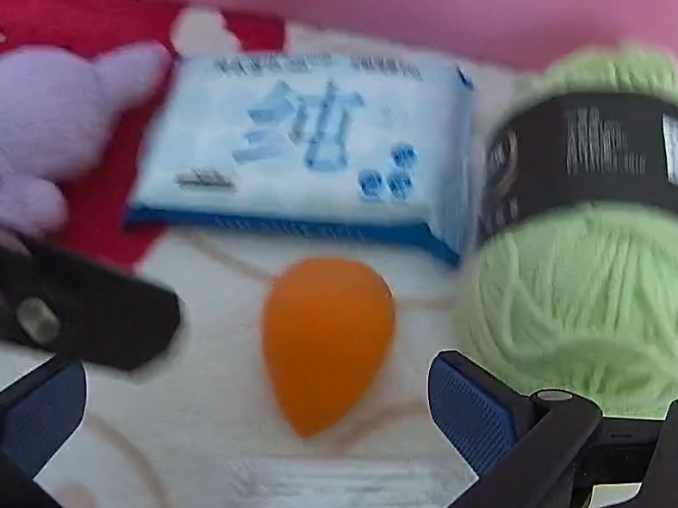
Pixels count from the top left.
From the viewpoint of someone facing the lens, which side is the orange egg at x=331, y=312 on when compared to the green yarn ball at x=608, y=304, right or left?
right

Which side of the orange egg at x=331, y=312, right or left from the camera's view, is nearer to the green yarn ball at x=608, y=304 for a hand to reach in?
right

